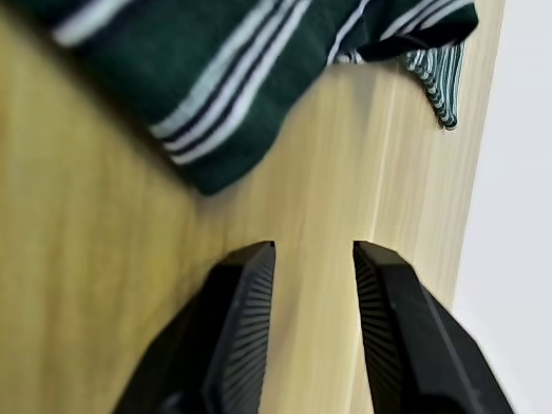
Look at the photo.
What depth does the camera see the surface at [203, 25] at?

7.9 cm

What's nearer the camera in this picture, the surface at [401, 138] or the surface at [260, 371]?

The surface at [260, 371]

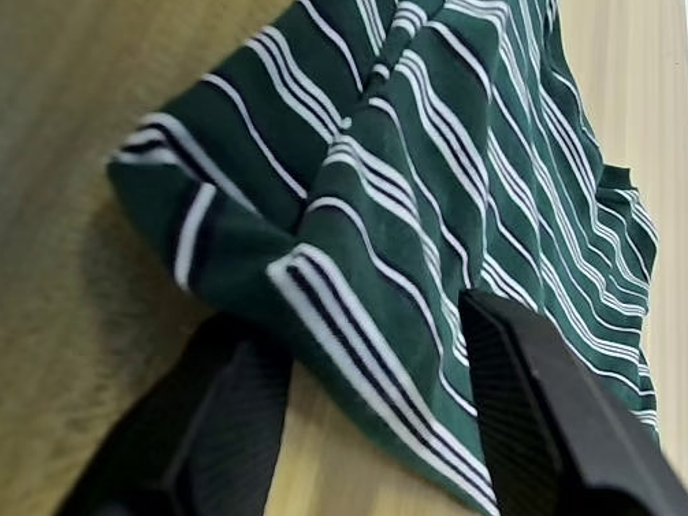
What depth does the camera see the surface at [34, 290] at?

7.4 cm

What's nearer the camera in this picture, the surface at [344, 89] or the surface at [389, 468]?

The surface at [344, 89]

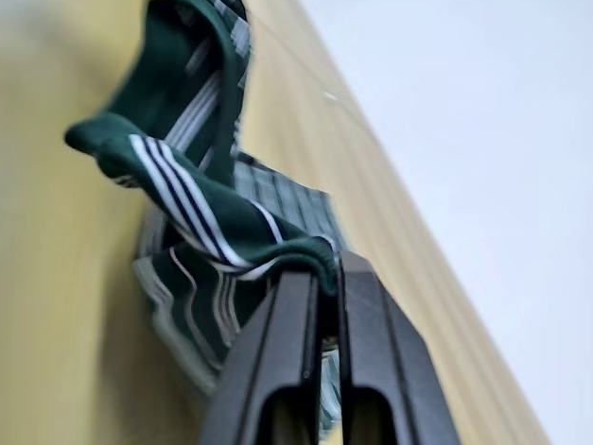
What depth does the camera see the surface at [184, 209] at?

8.9 cm

What's nearer the camera in this picture, the surface at [261, 327] or the surface at [233, 266]?

The surface at [261, 327]

